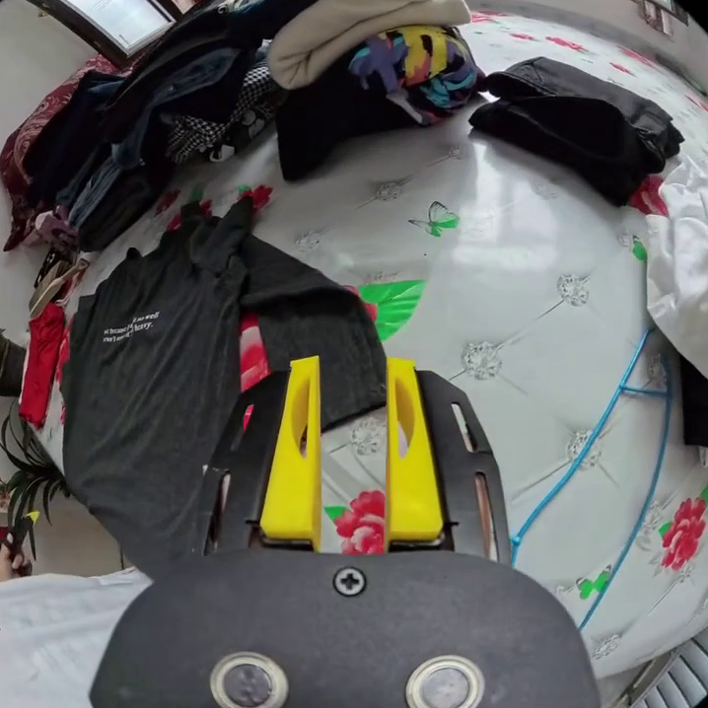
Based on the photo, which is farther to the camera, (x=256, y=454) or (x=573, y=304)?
(x=573, y=304)

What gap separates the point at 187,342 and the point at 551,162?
1.712ft

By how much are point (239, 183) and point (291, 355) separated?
1.169ft

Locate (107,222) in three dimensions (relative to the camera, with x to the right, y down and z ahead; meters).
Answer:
(-0.651, -0.364, 0.514)

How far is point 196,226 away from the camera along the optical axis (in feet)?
1.22

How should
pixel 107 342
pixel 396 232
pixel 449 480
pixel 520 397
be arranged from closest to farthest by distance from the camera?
pixel 449 480 → pixel 520 397 → pixel 396 232 → pixel 107 342

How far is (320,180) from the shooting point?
34.1 cm

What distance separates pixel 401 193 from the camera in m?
0.29

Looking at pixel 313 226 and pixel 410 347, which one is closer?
pixel 410 347

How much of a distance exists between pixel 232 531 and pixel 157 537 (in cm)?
35.0

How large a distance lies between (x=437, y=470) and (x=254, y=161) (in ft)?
1.82

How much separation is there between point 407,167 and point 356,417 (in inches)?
12.06

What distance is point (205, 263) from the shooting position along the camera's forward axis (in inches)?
13.40

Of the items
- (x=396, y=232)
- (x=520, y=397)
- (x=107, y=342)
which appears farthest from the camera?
(x=107, y=342)

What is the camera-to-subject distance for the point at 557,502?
166 mm

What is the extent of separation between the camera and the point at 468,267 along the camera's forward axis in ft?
0.80

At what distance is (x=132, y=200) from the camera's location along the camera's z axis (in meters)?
0.49

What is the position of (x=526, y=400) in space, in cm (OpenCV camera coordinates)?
(13.9, 3.6, 19.7)

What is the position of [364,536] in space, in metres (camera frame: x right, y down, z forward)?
(0.010, 0.151, 0.200)

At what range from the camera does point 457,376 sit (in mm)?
218

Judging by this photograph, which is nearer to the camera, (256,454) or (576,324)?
(256,454)

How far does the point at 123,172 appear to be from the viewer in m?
0.44

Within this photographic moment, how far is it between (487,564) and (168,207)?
71.9cm
